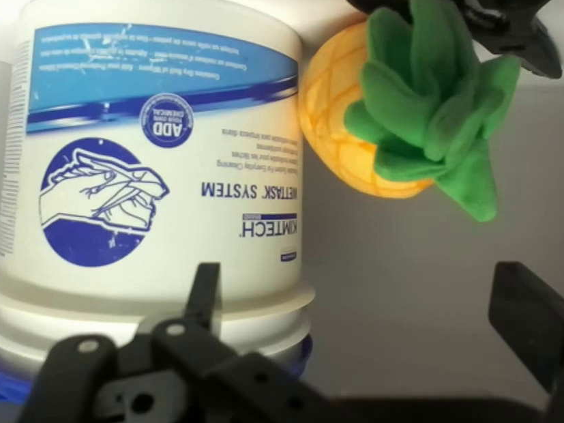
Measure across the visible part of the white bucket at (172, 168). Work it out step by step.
True size ≈ 15.0 cm
Opposite edges: (2, 195), (302, 179)
Size in the image = √((302 - 2)² + (195 - 179)²) = 300 px
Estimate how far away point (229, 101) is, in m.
0.226
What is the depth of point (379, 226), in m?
0.410
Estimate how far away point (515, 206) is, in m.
0.374
